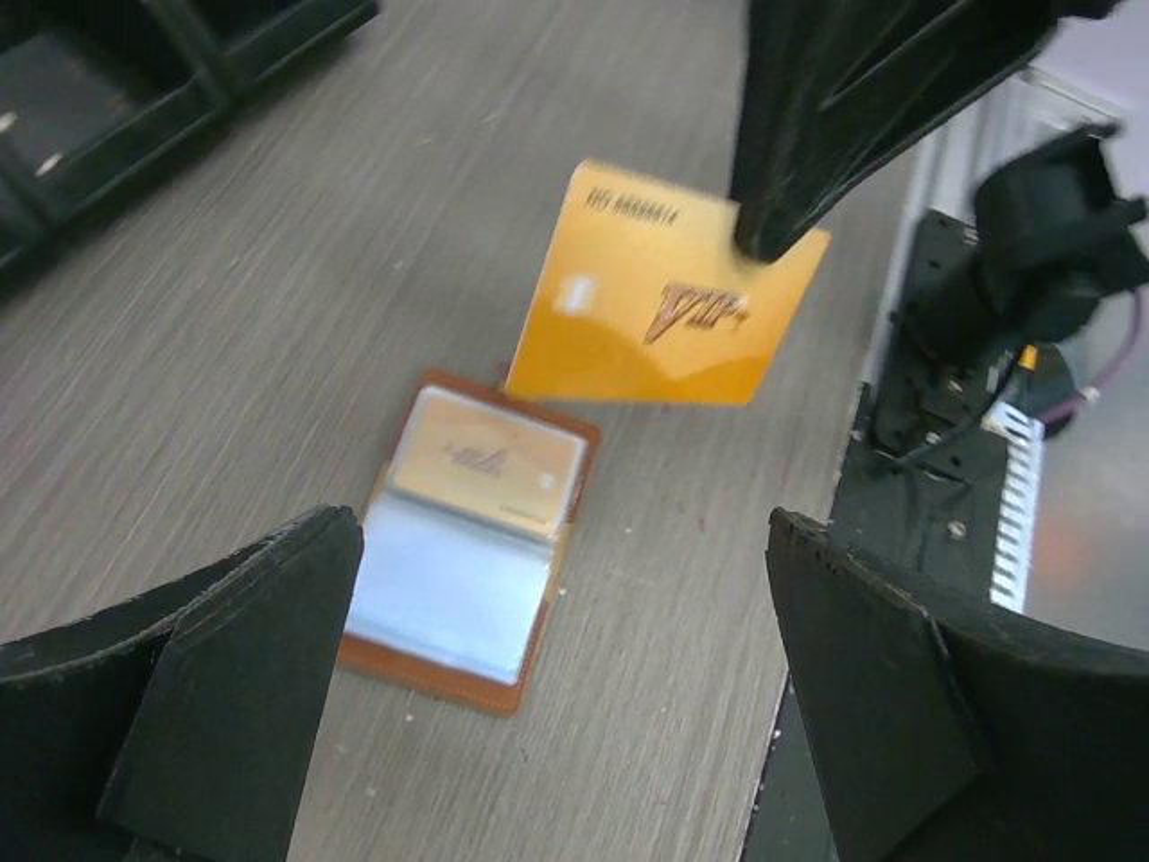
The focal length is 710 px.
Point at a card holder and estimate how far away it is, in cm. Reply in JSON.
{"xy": [473, 510], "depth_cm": 36.1}
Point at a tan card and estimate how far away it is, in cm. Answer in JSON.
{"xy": [496, 466], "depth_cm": 37.2}
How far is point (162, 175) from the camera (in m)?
0.399
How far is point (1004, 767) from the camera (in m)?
0.068
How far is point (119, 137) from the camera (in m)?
0.361
